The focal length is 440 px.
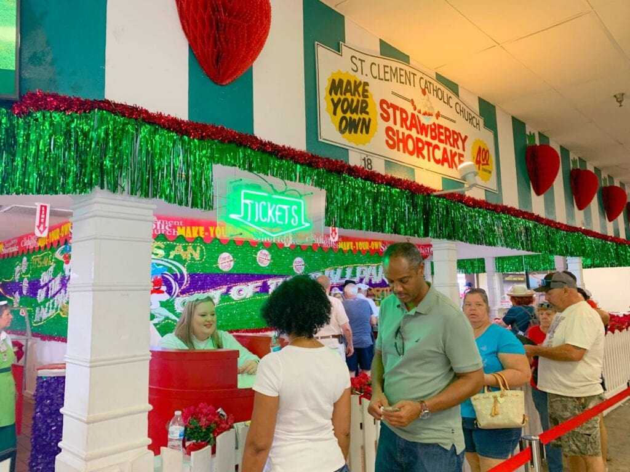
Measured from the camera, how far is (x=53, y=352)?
604 centimetres

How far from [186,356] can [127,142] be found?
127cm

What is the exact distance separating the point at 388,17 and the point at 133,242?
2.84 meters

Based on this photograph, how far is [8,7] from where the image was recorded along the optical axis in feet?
6.33

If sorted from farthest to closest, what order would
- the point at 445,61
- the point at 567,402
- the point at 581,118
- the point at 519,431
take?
1. the point at 581,118
2. the point at 445,61
3. the point at 567,402
4. the point at 519,431

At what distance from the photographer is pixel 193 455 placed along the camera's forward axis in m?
1.90

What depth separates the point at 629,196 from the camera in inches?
412

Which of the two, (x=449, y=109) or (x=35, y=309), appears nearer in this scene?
(x=449, y=109)

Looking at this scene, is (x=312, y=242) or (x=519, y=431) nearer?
(x=519, y=431)

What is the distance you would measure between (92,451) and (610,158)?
922cm

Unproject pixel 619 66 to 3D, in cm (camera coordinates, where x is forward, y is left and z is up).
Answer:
(466, -323, 181)

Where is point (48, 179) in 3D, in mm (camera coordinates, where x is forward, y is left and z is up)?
(1899, 1151, 244)

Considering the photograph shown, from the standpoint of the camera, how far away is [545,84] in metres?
5.02

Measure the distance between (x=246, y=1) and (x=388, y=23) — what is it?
1.71 meters

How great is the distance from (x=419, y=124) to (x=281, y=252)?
144 inches

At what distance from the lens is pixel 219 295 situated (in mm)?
6398

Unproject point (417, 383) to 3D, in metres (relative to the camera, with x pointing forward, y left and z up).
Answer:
(1.76, -0.41, -0.59)

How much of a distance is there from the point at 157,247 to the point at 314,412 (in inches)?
189

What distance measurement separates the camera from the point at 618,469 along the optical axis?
3.59 meters

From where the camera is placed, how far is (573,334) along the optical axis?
2.77 meters

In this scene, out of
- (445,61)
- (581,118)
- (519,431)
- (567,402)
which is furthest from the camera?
(581,118)

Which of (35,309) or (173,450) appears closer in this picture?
(173,450)

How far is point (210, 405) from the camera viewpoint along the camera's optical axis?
249 cm
